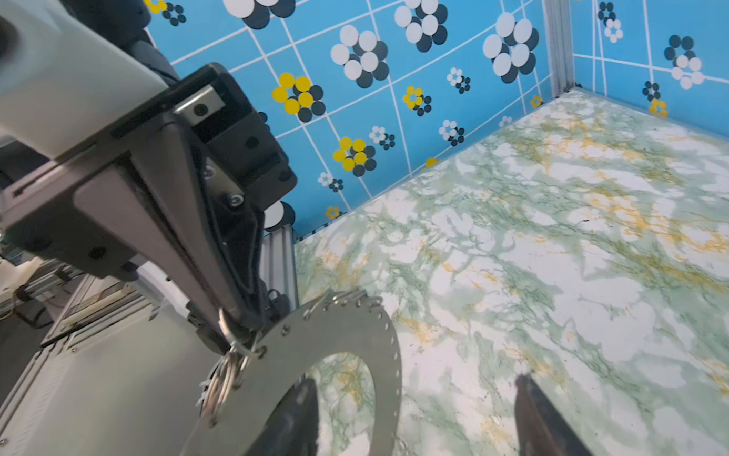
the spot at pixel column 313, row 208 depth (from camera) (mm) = 809
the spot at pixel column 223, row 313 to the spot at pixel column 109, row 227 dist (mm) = 55
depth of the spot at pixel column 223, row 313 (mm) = 135
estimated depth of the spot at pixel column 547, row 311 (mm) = 417
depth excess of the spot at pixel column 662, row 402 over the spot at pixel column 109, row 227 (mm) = 167
